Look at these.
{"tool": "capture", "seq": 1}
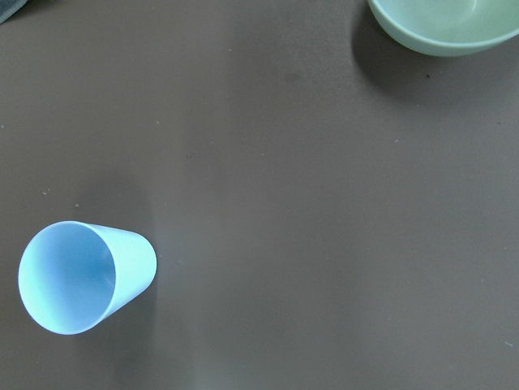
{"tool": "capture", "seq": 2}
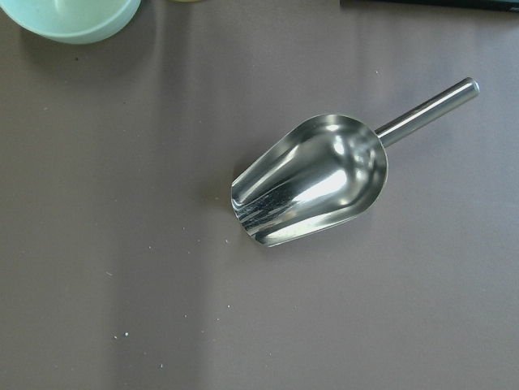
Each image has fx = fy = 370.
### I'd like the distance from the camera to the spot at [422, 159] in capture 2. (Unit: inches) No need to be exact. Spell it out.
fifteen inches

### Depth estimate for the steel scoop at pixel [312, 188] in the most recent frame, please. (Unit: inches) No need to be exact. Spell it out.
fourteen inches

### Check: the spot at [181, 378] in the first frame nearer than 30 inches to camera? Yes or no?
yes

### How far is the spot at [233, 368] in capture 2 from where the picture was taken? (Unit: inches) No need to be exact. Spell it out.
fourteen inches

